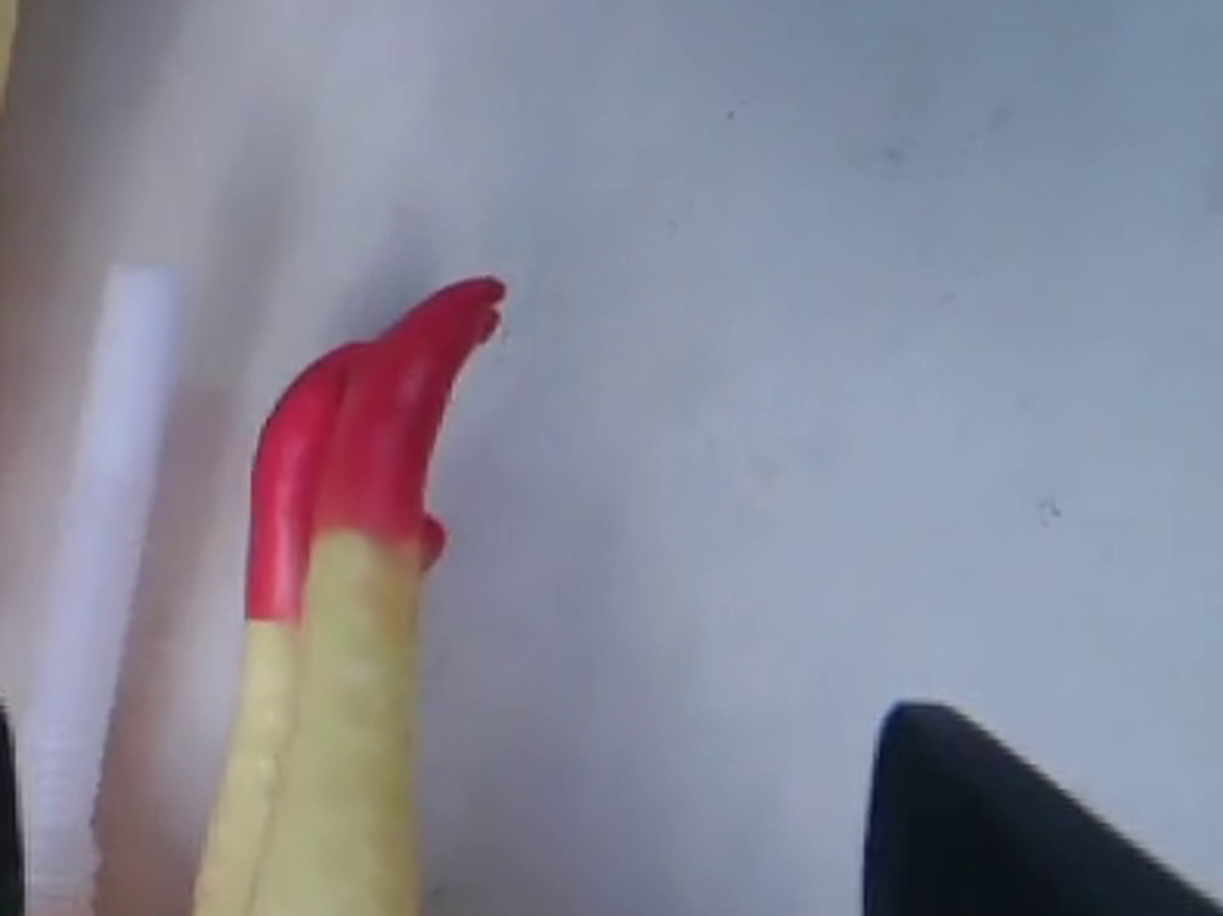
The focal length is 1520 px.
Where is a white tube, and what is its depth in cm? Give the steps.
Pixel: (131, 375)
Edges: (51, 593), (130, 605)
Span in pixels = √((130 - 51)² + (605 - 593)²) = 80 px
Physical span ≈ 1.3 cm
Depth = focal length · physical span / span in pixels = 1520 · 1.3 / 80 = 24.7 cm
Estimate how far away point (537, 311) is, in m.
0.243
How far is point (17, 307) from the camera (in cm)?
25.7
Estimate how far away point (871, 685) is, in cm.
22.3
